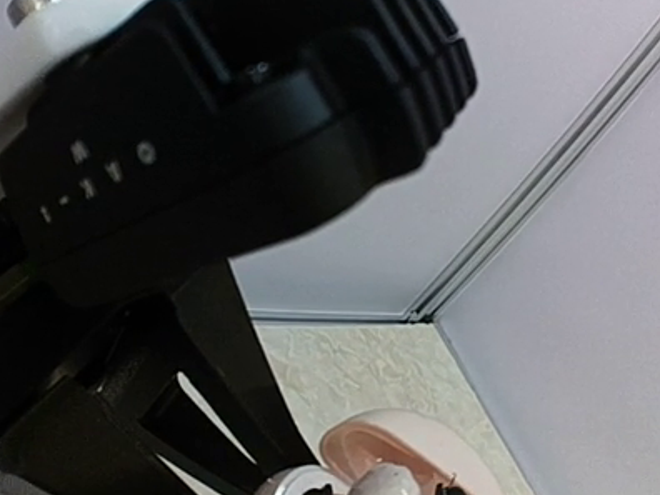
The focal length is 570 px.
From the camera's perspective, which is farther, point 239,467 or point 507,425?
point 507,425

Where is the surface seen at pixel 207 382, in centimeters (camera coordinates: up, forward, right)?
(-2.8, 11.5, -2.6)

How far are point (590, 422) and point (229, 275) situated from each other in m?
0.664

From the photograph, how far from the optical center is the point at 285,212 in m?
0.045

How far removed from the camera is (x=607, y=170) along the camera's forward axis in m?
0.664

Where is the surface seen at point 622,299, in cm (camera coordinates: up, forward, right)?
(-6.7, 63.2, 35.7)

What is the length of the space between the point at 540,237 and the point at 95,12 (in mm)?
752

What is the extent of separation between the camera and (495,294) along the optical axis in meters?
0.784

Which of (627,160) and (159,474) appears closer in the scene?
(159,474)

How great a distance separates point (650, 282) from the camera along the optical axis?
1.986ft

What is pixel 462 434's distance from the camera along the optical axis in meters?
0.682

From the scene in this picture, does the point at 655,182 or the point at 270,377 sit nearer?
the point at 270,377

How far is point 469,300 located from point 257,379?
734 mm

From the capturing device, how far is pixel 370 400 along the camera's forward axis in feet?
2.124

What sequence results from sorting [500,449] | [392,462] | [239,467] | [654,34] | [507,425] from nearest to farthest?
[392,462]
[239,467]
[654,34]
[500,449]
[507,425]

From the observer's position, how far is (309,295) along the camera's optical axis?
0.738 meters

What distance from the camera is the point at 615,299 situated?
0.639 meters

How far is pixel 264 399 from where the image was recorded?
0.118 meters

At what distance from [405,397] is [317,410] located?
5.51 inches

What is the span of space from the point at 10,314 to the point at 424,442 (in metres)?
0.080

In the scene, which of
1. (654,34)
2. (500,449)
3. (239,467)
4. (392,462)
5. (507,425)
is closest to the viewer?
(392,462)

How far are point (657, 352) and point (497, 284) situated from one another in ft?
0.838

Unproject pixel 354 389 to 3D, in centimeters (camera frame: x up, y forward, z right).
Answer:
(-16.4, 64.7, 2.7)
